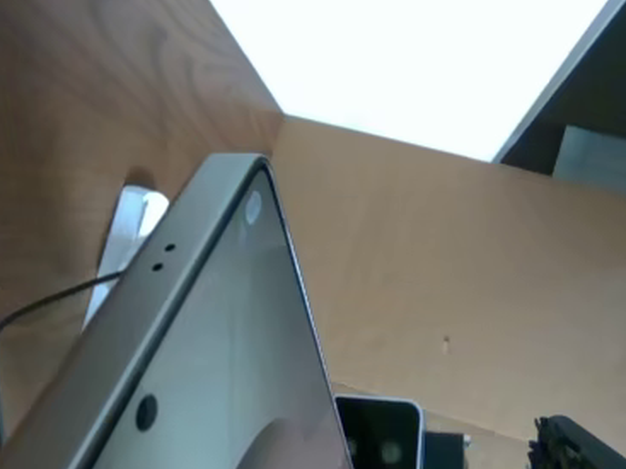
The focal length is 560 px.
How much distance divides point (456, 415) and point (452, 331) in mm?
129

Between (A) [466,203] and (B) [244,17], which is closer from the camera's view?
(B) [244,17]

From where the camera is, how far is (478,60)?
0.593 m

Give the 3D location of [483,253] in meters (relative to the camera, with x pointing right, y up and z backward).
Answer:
(0.270, -0.030, -0.865)

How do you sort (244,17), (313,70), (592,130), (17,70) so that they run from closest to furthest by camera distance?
(17,70)
(244,17)
(313,70)
(592,130)

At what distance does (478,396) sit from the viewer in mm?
839

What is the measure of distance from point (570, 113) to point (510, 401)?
43.5cm

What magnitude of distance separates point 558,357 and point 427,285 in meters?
0.225

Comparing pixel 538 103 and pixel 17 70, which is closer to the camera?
pixel 17 70

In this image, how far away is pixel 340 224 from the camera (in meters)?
0.925

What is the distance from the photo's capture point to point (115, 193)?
0.513m

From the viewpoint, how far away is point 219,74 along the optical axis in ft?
2.185

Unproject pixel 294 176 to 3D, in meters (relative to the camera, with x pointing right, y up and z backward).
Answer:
(-0.031, 0.098, -0.956)

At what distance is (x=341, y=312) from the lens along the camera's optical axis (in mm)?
905

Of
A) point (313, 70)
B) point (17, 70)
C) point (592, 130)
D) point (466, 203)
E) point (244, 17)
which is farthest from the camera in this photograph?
point (466, 203)

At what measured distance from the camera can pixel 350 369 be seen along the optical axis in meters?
0.890

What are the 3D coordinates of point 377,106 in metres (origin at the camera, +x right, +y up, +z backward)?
(0.095, 0.185, -0.807)

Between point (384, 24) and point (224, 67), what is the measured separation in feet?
0.684

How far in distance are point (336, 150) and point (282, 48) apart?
0.276 m

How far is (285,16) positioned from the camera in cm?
60.4

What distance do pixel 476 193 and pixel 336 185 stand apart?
0.229m

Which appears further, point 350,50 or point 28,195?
point 350,50

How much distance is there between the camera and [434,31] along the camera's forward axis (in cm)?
55.8
